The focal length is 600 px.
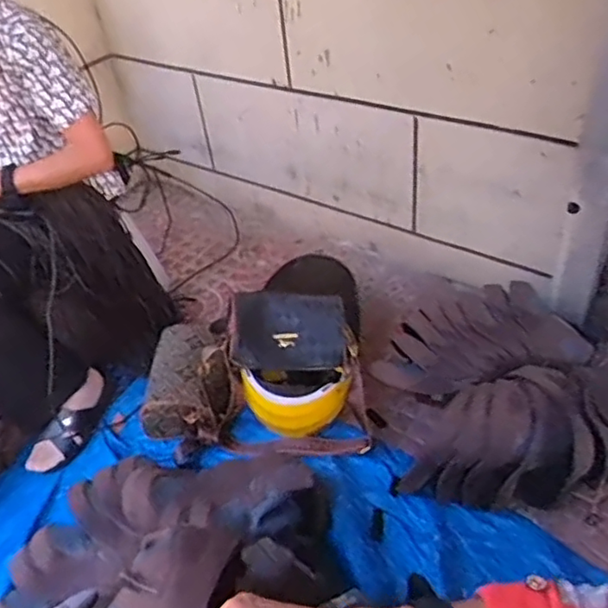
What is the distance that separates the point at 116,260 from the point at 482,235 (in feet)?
2.716

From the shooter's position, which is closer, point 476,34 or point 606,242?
point 476,34

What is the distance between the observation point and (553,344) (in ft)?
3.859

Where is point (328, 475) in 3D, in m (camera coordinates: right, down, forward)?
(0.045, 0.306, 1.098)

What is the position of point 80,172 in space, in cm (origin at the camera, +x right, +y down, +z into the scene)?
(-39.9, -23.6, 105.6)

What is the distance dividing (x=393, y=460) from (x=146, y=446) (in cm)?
48.7

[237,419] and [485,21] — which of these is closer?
[485,21]

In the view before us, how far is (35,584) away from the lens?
3.002 feet

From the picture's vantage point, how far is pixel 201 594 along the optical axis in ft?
1.689

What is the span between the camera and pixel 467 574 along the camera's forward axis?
3.226 ft

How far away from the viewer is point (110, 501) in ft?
3.230

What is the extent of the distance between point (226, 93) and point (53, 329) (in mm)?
766

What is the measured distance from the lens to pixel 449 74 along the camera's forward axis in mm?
1195

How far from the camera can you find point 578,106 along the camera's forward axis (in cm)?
106.1

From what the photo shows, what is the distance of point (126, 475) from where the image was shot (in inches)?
39.93

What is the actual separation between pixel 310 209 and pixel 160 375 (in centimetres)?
65.1

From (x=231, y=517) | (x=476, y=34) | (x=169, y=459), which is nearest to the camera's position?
(x=231, y=517)

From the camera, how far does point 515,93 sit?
1138mm

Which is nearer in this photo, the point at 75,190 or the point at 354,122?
the point at 75,190

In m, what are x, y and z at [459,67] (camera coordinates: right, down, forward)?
(0.311, -0.473, 1.163)

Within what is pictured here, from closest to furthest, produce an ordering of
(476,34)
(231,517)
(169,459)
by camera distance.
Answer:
(231,517) → (476,34) → (169,459)

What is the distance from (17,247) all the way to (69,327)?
7.62 inches

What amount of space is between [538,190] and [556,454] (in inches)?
21.33
